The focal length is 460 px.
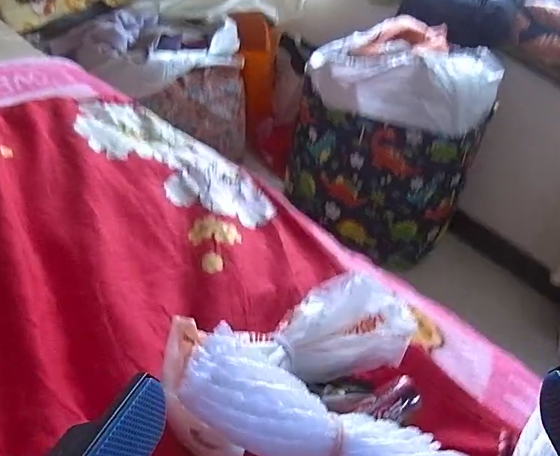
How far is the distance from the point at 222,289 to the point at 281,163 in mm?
1249

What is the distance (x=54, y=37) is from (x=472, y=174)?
1427 millimetres

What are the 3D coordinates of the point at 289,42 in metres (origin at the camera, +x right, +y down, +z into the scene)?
(0.019, -0.681, 1.606)

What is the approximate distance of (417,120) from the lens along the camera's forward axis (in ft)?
3.407

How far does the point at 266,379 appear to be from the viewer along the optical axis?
0.189 metres

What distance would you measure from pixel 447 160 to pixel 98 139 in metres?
0.889

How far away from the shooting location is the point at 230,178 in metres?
0.455

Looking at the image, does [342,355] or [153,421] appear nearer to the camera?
[153,421]

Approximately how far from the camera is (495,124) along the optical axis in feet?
4.344

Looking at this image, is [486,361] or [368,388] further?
[486,361]

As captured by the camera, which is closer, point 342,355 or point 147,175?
point 342,355

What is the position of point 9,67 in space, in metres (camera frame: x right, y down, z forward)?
(-0.414, -0.240, 0.579)

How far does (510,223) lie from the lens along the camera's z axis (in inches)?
55.40

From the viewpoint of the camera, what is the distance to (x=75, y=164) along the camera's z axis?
0.403 m

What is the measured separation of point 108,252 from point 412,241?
1.049 metres

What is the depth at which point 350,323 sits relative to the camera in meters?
0.283

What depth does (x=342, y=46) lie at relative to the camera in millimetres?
1120

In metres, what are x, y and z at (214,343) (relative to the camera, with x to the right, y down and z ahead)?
(-0.028, 0.047, 0.185)

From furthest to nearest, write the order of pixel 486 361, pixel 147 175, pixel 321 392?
pixel 147 175
pixel 486 361
pixel 321 392

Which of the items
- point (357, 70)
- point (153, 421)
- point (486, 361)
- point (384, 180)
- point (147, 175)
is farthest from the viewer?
point (384, 180)

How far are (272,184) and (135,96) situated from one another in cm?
53.5

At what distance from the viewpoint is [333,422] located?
19.8 centimetres

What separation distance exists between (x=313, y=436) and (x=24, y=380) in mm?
158
